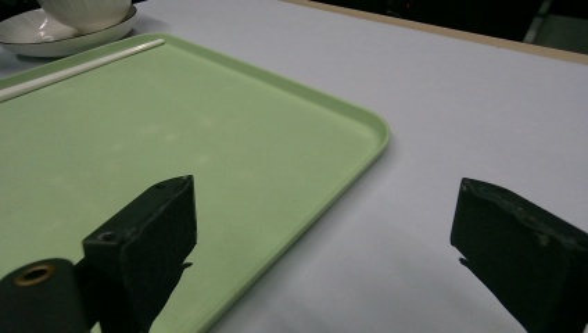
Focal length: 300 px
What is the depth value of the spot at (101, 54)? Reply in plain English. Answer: The range from the camera to the spot at (101, 54) is 37.6 centimetres.
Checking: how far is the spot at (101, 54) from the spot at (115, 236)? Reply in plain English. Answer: Straight-line distance, the spot at (101, 54) to the spot at (115, 236): 40.8 centimetres.
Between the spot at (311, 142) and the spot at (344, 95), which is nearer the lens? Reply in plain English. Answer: From the camera's viewpoint, the closer of the spot at (344, 95) and the spot at (311, 142) is the spot at (311, 142).
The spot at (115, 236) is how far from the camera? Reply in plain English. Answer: The estimated depth of the spot at (115, 236) from the camera is 5.9 centimetres.
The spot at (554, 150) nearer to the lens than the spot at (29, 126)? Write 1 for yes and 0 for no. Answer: 1
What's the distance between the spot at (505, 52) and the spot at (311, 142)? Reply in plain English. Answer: The 3D distance between the spot at (505, 52) and the spot at (311, 142) comes to 28.8 centimetres.
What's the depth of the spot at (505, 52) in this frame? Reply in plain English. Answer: The spot at (505, 52) lies at roughly 35.6 centimetres from the camera.
